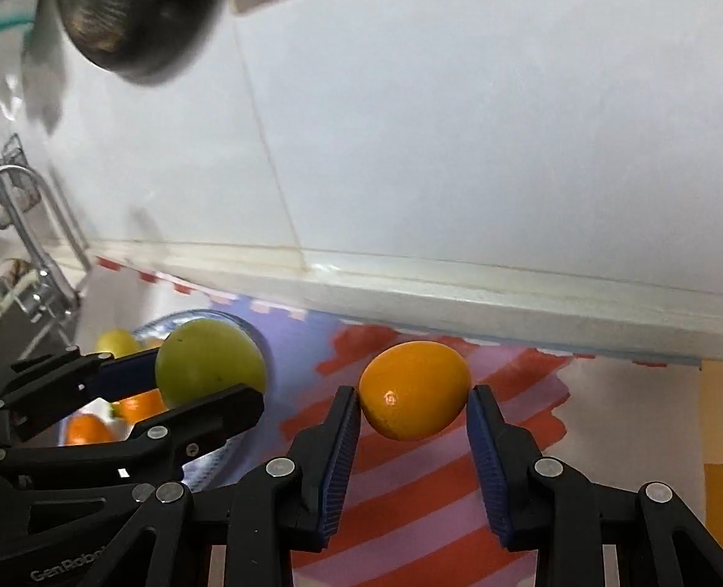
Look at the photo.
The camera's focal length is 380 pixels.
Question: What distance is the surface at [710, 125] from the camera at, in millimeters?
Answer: Around 112 mm.

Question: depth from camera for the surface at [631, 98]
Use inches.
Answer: I'd estimate 5.1 in.

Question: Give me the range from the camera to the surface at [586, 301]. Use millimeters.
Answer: Close to 210 mm.

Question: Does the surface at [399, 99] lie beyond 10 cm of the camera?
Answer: Yes.

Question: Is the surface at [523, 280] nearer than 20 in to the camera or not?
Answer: Yes.

